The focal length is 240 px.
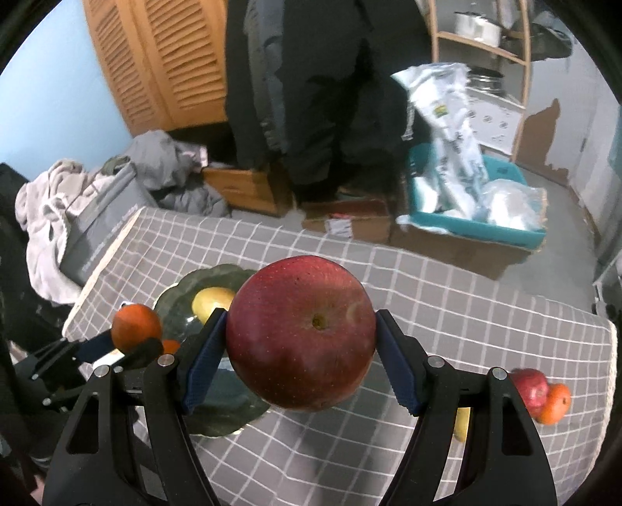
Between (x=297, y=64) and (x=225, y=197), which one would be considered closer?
(x=297, y=64)

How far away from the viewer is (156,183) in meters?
0.717

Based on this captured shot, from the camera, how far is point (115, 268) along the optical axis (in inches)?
16.99

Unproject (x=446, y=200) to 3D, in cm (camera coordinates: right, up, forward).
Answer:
(33.0, 11.7, 46.5)

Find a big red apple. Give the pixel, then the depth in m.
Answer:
(301, 332), 0.083 m

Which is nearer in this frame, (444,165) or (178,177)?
(444,165)

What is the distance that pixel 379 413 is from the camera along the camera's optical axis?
21.8 centimetres

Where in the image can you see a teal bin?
(478, 217)

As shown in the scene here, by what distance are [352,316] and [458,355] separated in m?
0.266

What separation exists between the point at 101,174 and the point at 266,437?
81.7 centimetres

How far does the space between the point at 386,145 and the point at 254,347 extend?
557 millimetres

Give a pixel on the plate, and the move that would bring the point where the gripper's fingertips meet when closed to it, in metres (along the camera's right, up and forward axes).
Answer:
(175, 307), offset (-0.204, -0.052, 0.213)

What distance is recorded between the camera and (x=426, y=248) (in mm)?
486

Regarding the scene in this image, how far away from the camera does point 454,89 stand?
364 millimetres

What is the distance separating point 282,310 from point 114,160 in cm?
82.1

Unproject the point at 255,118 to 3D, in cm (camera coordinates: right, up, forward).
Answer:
(-11.4, 33.6, 53.4)

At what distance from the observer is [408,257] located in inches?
12.73

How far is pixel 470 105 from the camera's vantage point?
1.425 ft

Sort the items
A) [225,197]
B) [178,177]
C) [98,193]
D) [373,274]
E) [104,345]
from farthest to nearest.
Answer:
[225,197] → [178,177] → [98,193] → [373,274] → [104,345]

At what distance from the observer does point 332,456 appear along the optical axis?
189mm
